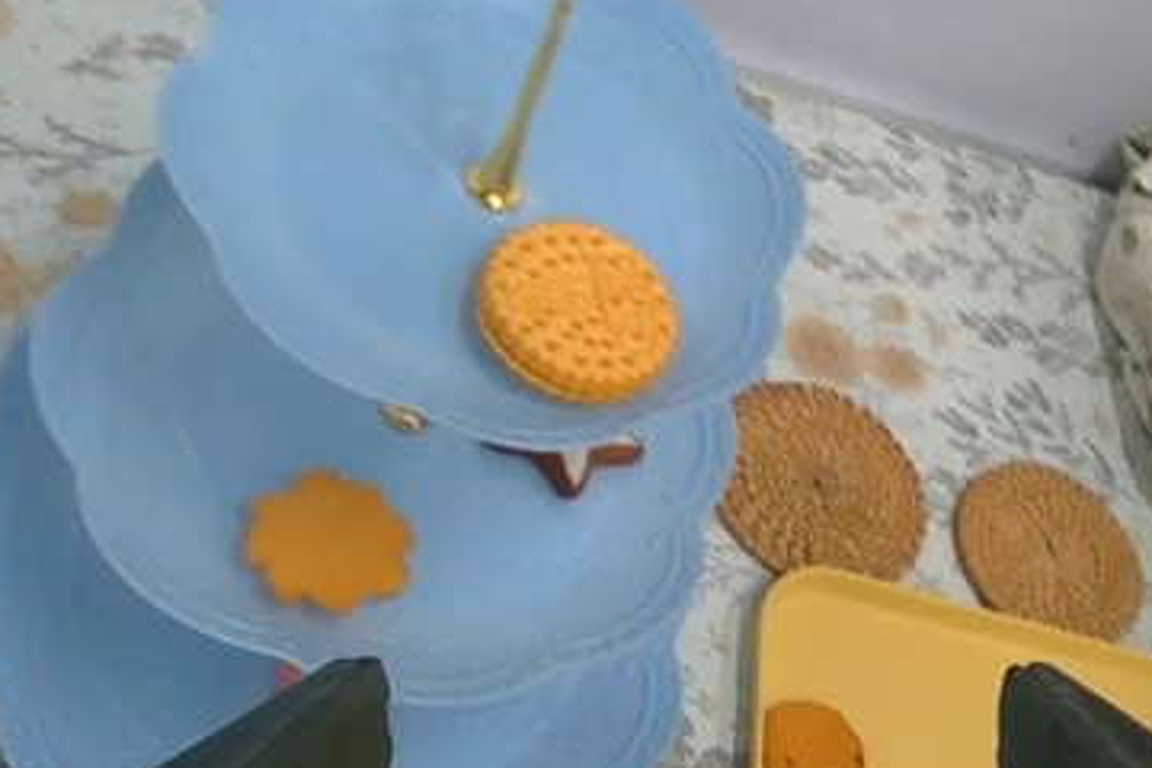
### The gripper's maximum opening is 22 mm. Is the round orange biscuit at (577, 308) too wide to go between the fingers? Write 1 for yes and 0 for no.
1

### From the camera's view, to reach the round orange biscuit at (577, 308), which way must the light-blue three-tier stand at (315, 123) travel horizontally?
right

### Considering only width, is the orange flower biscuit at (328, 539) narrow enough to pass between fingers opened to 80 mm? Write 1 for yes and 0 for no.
1

